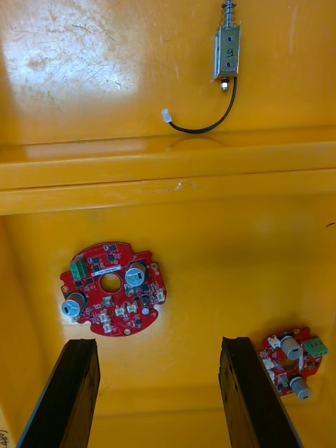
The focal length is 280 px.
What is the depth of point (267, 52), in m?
0.193
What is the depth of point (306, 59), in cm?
19.5
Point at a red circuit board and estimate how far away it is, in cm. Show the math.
Position in the image: (101, 309)
Opposite edges: (85, 299), (160, 274)
Size in pixels = √((160 − 85)² + (299 − 274)²) = 79 px
True size ≈ 7.3 cm
Depth = focal length × true size / size in pixels = 280 × 7.3 / 79 = 25.9 cm
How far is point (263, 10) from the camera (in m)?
0.184
